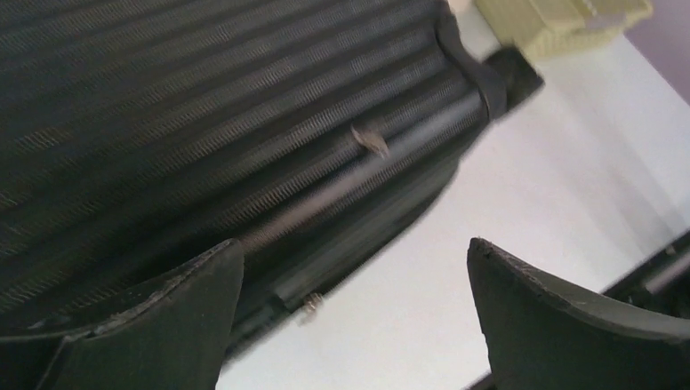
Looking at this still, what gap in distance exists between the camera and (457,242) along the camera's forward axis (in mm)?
423

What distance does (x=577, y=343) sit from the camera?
0.072 meters

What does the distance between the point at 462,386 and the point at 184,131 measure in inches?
13.30

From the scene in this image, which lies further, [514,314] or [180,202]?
[180,202]

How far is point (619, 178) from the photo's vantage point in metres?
0.498

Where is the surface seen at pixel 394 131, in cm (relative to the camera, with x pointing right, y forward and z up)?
(2.7, 20.9, 3.5)

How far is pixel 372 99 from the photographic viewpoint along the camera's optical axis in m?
0.216

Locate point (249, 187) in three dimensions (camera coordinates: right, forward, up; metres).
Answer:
(-0.045, 0.184, 0.004)

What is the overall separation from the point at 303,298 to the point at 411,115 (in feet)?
0.455

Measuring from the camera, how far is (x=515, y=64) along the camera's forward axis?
0.254m

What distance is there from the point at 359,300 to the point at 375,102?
229mm

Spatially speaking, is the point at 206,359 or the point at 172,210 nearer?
the point at 206,359

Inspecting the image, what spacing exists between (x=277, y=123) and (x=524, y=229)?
355 millimetres

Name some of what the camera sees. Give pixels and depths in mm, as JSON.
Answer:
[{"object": "ribbed shell", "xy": [202, 118], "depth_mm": 196}]

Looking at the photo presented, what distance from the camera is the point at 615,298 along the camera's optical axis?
42.8 centimetres

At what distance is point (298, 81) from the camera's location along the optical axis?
0.214 metres

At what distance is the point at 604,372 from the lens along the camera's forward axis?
0.064 metres

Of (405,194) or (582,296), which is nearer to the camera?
(582,296)
